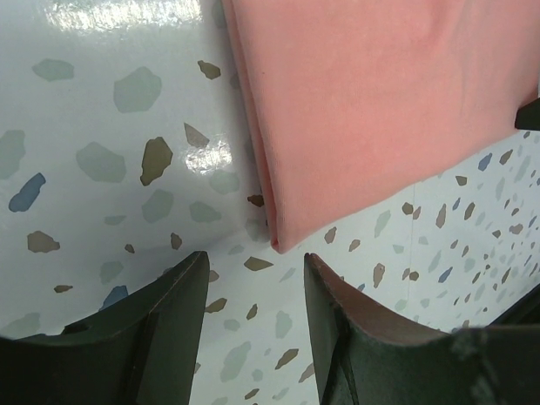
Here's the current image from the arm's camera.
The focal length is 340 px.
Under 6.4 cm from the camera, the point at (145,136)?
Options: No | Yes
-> No
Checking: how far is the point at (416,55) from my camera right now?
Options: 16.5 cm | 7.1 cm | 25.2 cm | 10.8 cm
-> 16.5 cm
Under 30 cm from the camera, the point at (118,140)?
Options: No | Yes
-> Yes
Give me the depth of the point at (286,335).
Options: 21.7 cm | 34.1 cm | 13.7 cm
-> 21.7 cm
